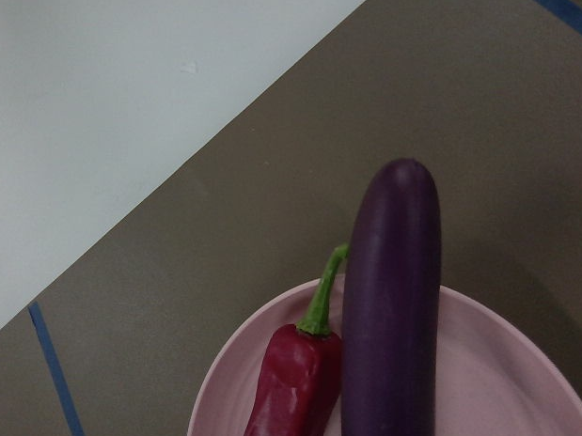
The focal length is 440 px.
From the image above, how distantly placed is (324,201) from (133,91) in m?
0.210

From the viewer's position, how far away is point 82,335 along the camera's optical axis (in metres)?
0.329

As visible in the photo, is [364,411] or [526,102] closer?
[364,411]

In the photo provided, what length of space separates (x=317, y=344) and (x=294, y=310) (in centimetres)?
3.1

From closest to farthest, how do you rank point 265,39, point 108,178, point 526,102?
point 526,102 → point 265,39 → point 108,178

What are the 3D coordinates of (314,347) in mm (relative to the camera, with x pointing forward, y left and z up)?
(210, -11, -62)

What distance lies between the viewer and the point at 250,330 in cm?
24.8

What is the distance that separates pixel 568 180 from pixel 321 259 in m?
0.139

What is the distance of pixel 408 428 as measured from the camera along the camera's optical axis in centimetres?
15.6

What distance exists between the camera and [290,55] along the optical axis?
318mm

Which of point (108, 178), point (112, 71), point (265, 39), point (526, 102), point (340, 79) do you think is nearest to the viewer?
point (526, 102)

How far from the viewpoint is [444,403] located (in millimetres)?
221

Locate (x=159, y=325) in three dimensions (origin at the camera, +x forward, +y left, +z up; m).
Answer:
(0.304, 0.092, -0.075)

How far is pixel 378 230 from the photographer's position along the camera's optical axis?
0.553 feet

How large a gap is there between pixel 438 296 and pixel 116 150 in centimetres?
30.1

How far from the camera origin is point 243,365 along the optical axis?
252 mm

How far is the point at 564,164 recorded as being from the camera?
226 mm

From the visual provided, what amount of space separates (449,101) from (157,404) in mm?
269

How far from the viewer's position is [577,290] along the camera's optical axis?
211 mm

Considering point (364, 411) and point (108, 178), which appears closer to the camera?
point (364, 411)

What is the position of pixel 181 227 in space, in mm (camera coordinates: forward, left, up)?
(314, 78, -7)

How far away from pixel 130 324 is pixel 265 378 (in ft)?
0.458

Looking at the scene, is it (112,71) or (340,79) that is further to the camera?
(112,71)
